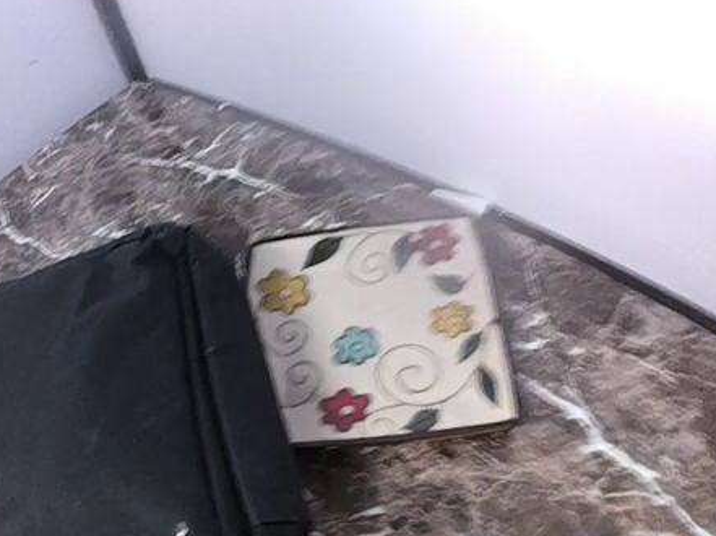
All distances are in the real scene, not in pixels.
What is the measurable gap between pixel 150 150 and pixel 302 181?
237 mm

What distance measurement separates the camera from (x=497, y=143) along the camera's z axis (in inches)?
19.69

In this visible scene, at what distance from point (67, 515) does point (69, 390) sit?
9.2 centimetres

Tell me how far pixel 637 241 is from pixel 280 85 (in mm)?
447

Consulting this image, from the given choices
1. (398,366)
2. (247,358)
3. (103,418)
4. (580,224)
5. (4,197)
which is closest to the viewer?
(103,418)

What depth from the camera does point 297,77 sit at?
0.63 m

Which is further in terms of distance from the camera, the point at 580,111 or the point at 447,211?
the point at 447,211

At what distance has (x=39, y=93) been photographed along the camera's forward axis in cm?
75.9

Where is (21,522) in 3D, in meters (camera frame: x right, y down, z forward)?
(-0.195, 0.150, 0.261)

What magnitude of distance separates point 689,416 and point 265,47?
0.58 m

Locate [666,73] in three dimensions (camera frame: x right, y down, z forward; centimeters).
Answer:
(22.4, -13.9, 34.4)

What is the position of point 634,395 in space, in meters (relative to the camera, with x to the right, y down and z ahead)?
(0.215, 0.095, 0.388)

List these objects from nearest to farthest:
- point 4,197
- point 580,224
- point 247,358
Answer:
1. point 247,358
2. point 580,224
3. point 4,197

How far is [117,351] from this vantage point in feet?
1.15

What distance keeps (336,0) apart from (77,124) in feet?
1.64

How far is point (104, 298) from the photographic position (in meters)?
0.39

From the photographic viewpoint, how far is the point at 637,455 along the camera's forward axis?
1.171ft

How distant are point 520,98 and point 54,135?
741 mm

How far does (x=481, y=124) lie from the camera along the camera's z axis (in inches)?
19.70

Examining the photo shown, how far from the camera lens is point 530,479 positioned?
359 millimetres

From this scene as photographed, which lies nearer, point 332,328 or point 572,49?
point 572,49

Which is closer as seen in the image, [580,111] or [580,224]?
[580,111]

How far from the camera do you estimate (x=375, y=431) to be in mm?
381
